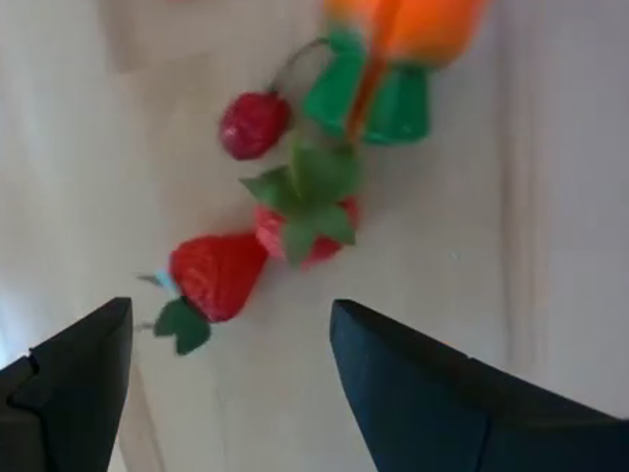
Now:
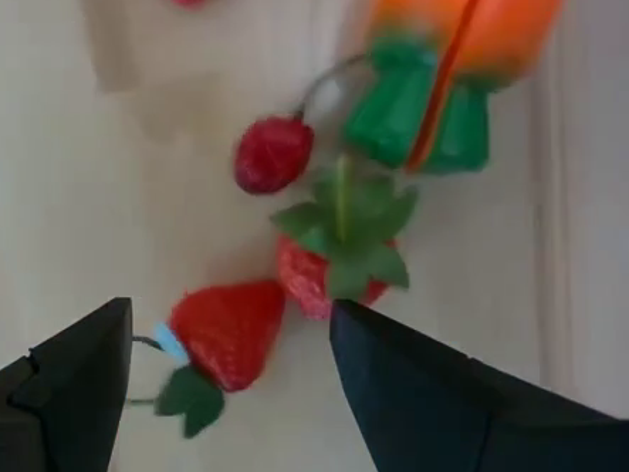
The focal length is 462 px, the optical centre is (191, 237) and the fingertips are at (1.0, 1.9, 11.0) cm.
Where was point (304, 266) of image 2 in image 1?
[268, 222]
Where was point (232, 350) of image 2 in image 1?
[214, 290]
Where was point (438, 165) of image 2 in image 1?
[378, 137]
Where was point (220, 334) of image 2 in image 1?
[206, 277]
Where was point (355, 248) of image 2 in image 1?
[309, 208]
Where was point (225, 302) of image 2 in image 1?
[211, 250]
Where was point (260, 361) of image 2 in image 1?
[241, 300]
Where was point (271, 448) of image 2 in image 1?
[250, 369]
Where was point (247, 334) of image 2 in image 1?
[227, 278]
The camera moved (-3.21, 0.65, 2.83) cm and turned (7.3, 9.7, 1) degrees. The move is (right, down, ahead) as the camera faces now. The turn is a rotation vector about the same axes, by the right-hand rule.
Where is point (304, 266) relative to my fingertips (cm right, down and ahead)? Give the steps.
Same point in image 1: (268, 222)
Lens distortion: small
Without the rotation = (268, 222) rotated by (-7.3, -9.7, -1) degrees = (189, 280)
Disparity in x = 189 - 304 = -115 px
Pixels from centre = 189 - 191 = -2 px
Depth = (focal length × move right - pixels from centre × move ahead) / disparity = (462 × (-3.21) - (-2) × 2.83) / (-115) = (-1483.02 - (-5.66)) / (-115) = -1477.36 / (-115) = 12.8 cm
Right of the camera = (x - centre x) × depth / focal length = (304 - 191) × 12.8 / 462 = 3.1 cm
Down from the camera = (y - centre y) × depth / focal length = (266 - 237) × 12.8 / 462 = 0.8 cm
Offset = (right, down, depth) - fingertips = (3.1, 0.8, 12.8) - (1.0, 1.9, 11.0) = (2.1, -1.1, 1.8) cm
Between the fingers? no
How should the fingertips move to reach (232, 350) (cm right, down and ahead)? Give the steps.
Same point in image 1: (214, 290)
Lens distortion: small
Without the rotation = (214, 290) rotated by (-7.3, -9.7, -1) degrees = (136, 352)
Disparity in x = 136 - 232 = -96 px
Pixels from centre = 136 - 191 = -55 px
Depth = (focal length × move right - pixels from centre × move ahead) / disparity = (462 × (-3.21) - (-55) × 2.83) / (-96) = (-1483.02 - (-155.65)) / (-96) = -1327.37 / (-96) = 13.8 cm
Right of the camera = (x - centre x) × depth / focal length = (232 - 191) × 13.8 / 462 = 1.2 cm
Down from the camera = (y - centre y) × depth / focal length = (350 - 237) × 13.8 / 462 = 3.4 cm
Offset = (right, down, depth) - fingertips = (1.2, 3.4, 13.8) - (1.0, 1.9, 11.0) = (0.2, 1.5, 2.8) cm
Between the fingers? no
